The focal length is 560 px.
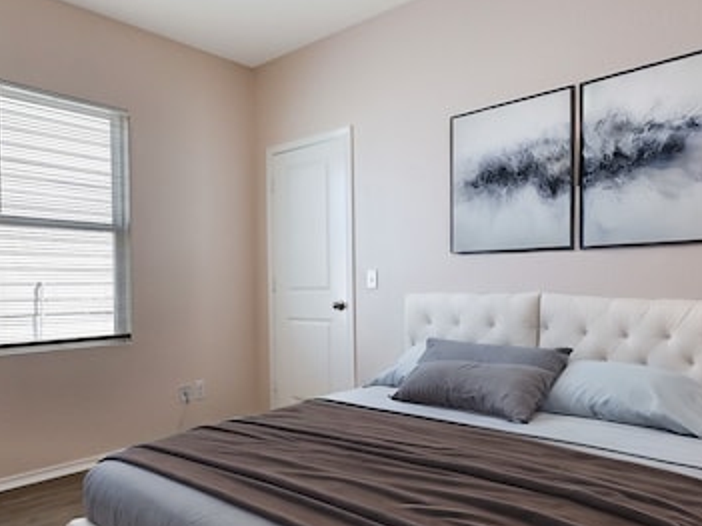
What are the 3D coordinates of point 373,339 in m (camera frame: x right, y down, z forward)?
(0.14, 0.53, 3.83)

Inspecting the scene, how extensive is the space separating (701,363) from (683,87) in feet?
4.06

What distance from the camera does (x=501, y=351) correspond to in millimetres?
2710

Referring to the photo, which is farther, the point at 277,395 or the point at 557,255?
the point at 277,395

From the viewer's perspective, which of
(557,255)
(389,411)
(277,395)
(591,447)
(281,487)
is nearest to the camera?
(281,487)

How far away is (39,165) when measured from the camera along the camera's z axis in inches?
134

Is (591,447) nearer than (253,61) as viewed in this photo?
Yes

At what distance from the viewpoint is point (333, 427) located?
84.7 inches

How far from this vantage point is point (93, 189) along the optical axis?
367 centimetres

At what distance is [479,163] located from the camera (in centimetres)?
332

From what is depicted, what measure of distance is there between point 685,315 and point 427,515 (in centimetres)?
177

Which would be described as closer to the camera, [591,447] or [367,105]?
[591,447]

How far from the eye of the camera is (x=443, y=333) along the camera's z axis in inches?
130

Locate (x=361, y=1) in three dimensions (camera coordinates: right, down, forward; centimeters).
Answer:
(5, -166, 366)

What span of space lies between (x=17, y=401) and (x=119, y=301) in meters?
0.89

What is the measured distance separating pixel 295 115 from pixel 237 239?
108cm

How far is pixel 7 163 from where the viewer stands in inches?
129

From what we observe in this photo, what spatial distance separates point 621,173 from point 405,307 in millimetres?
1438

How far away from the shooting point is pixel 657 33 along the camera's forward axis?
274 centimetres

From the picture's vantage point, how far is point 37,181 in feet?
11.1

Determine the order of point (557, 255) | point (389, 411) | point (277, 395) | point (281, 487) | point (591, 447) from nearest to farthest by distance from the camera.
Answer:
point (281, 487)
point (591, 447)
point (389, 411)
point (557, 255)
point (277, 395)

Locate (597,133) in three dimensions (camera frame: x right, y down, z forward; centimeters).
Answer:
(122, -64, 289)

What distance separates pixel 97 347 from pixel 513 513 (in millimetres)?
3040
